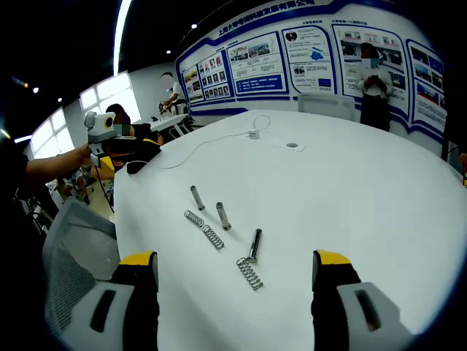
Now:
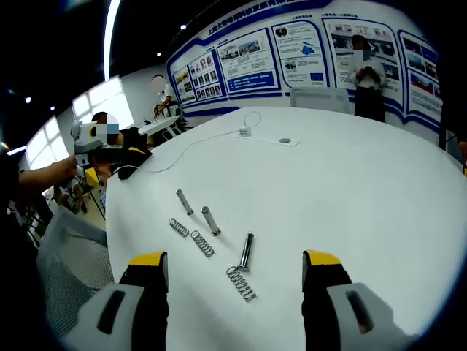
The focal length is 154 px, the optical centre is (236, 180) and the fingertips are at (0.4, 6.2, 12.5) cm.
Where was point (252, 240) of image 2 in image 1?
[260, 235]
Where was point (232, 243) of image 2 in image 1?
[241, 237]
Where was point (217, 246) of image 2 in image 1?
[227, 240]
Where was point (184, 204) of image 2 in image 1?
[196, 199]
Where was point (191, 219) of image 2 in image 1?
[202, 214]
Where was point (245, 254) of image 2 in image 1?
[254, 247]
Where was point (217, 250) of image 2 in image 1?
[227, 243]
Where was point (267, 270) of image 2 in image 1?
[275, 263]
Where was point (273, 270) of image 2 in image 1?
[280, 262]
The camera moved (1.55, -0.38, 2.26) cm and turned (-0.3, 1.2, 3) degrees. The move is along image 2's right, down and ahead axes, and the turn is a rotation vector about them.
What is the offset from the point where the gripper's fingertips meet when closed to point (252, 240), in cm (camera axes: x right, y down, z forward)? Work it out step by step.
Match in image 1: (260, 235)
Lens distortion: small
Corrected for the turn = (260, 235) rotated by (0.3, -1.2, -3) degrees = (259, 233)
Parallax in x = 259 - 252 = 7 px, too small to triangulate
Estimated depth ≈ 22.1 cm
Right of the camera ≈ 2.5 cm
Down from the camera ≈ 9.0 cm
Offset = (right, down, depth) - fingertips = (2.5, 9.0, 22.1) - (0.4, 6.2, 12.5) = (2.1, 2.8, 9.6) cm
If I closed now, would that point be between the fingertips? no
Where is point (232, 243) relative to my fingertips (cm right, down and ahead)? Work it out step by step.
Match in image 1: (241, 237)
Lens distortion: small
Corrected for the turn = (241, 237) rotated by (0.3, -1.2, -3) degrees = (241, 236)
Parallax in x = 241 - 232 = 9 px, too small to triangulate
Estimated depth ≈ 22.4 cm
Right of the camera ≈ -0.6 cm
Down from the camera ≈ 9.7 cm
Offset = (right, down, depth) - fingertips = (-0.6, 9.7, 22.4) - (0.4, 6.2, 12.5) = (-1.0, 3.5, 9.9) cm
If I closed now, would that point be between the fingertips? no
